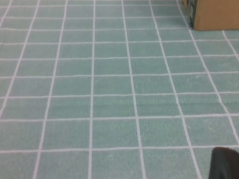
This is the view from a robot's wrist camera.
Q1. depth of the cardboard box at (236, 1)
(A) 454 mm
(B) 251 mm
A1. (A)

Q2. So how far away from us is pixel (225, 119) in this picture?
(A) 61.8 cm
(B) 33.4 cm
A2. (B)

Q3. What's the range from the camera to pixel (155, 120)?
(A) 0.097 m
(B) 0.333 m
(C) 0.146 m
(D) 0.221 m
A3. (B)

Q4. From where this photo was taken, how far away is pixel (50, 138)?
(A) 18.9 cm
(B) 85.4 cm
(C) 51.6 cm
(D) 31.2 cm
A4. (D)

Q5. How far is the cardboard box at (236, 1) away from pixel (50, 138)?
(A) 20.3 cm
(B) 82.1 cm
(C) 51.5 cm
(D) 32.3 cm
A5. (D)

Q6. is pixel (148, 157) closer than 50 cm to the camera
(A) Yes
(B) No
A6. (A)

